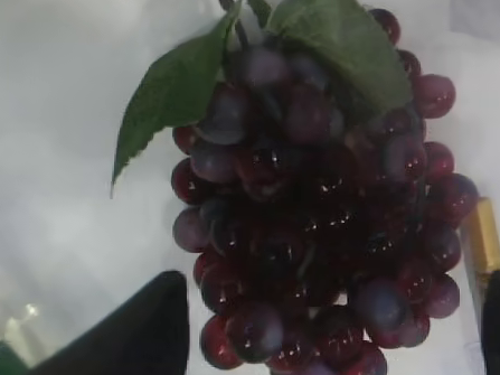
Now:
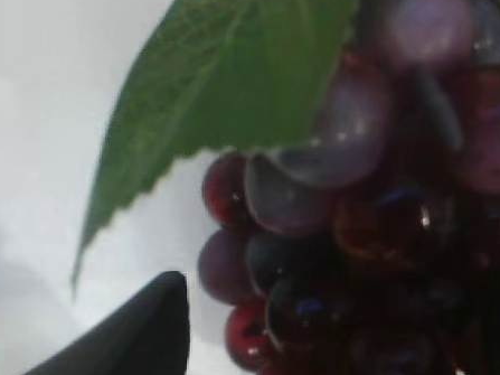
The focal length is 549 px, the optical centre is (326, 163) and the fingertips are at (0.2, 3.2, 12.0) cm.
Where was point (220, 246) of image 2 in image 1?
[186, 214]
